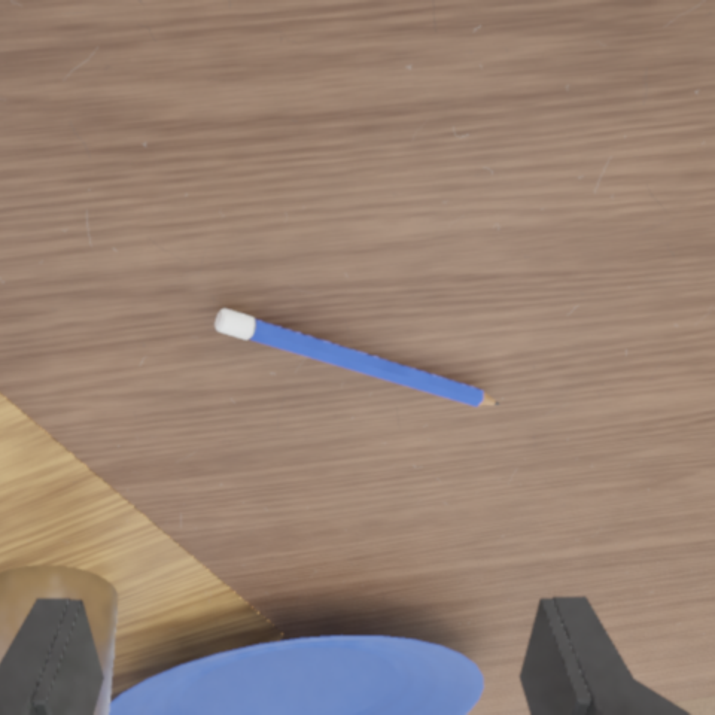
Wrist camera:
How far must the jaws travel forward to reach the level of the plate at pixel column 315, row 681? Tell me briefly.

182 millimetres from the fingertips.

The plate at pixel column 315, row 681: lateral and vertical shift needed to align the TCP? Tell me briefly.

Correction is 4 millimetres to the right and 297 millimetres down.

Left or right: where is the pencil at pixel column 347, row 358 relative to the jaws? Tell me briefly.

I'd say right.

Depth of the pencil at pixel column 347, row 358 from the viewer? Tell me briefly.

Approximately 229 millimetres.

